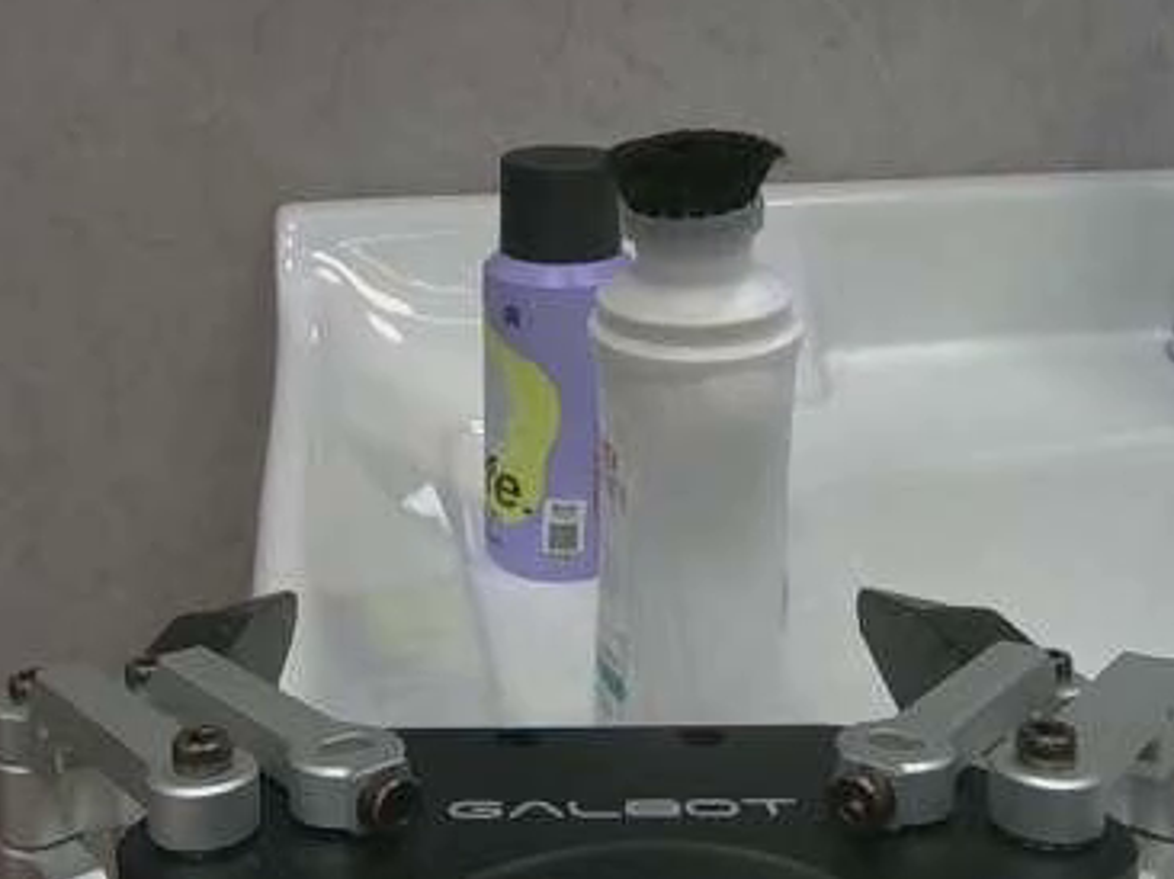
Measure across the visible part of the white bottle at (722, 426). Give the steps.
True size ≈ 3.5 cm
Edges: (601, 426), (790, 426)
Apparent size = 790 − 601 = 189 px
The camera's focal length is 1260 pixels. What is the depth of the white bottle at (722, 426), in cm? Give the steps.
Distance from the camera = focal length × true size ÷ apparent size = 1260 × 3.5 ÷ 189 = 23.3 cm
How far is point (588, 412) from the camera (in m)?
0.342
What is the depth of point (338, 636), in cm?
28.4
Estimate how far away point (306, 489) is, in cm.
34.5
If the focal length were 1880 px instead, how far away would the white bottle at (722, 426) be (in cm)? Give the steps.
Distance from the camera = focal length × true size ÷ apparent size = 1880 × 3.5 ÷ 189 = 34.8 cm
